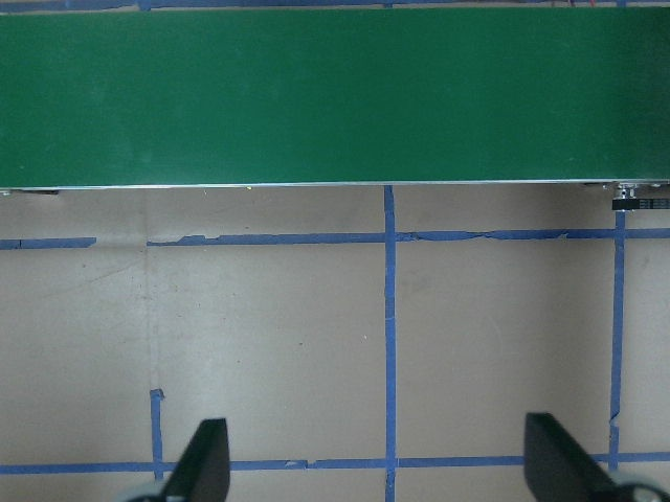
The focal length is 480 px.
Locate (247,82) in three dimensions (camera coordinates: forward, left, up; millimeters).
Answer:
(419, 79, 146)

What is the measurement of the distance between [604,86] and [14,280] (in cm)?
60.2

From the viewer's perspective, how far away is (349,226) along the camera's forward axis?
0.501m

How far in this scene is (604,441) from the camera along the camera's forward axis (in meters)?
0.518

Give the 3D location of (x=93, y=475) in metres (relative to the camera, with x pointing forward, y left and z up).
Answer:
(0.517, 0.263, -0.242)

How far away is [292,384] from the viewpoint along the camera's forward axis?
1.681 ft

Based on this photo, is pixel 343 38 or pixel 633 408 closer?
pixel 343 38

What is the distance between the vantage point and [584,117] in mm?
424

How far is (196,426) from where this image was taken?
1.688ft

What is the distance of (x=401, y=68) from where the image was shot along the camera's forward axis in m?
0.420

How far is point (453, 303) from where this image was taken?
508 millimetres

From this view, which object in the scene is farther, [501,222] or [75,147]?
[501,222]

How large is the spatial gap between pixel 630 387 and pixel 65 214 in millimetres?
621

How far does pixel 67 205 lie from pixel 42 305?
10.9cm

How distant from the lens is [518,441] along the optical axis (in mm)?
517

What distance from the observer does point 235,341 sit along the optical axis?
1.670ft

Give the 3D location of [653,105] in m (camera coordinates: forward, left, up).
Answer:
(0.424, -0.276, 0.128)

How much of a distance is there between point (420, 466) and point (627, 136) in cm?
38.4

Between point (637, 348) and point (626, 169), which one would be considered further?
point (637, 348)

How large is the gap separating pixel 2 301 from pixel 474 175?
492 mm

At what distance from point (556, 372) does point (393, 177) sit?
11.10 inches
